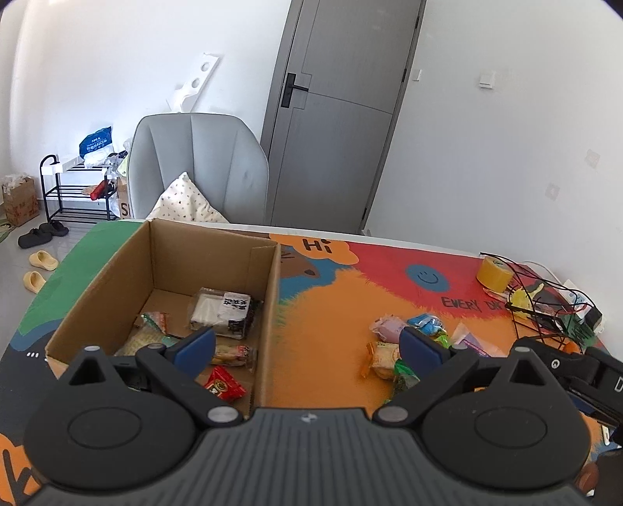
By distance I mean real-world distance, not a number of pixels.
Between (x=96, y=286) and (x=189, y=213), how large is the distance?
2.130ft

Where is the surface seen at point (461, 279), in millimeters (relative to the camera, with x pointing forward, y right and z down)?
(543, 321, 39)

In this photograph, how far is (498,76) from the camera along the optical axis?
0.845 meters

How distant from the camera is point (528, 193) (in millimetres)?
785

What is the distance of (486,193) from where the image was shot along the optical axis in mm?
1003

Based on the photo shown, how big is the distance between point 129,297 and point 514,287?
2.415ft

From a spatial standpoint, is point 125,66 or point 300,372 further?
point 125,66

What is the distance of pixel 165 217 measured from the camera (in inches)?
28.21

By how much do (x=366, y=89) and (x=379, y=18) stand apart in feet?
1.773

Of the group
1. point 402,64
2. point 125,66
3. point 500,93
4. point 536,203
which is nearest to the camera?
point 536,203

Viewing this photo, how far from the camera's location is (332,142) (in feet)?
5.946

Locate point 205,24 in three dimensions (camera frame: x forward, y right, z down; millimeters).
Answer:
(1238, -624, -1435)

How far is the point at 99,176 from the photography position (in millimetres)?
1556

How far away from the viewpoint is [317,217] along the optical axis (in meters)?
2.104

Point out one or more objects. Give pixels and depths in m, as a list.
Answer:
- grey chair (194, 163): 0.827 m
- white-and-black pack (223, 313): 0.283 m
- open cardboard box (117, 272): 0.222 m
- red packet (224, 383): 0.231 m

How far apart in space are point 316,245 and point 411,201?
1238mm

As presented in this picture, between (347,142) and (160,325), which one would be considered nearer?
(160,325)

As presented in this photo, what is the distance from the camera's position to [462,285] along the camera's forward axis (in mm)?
524
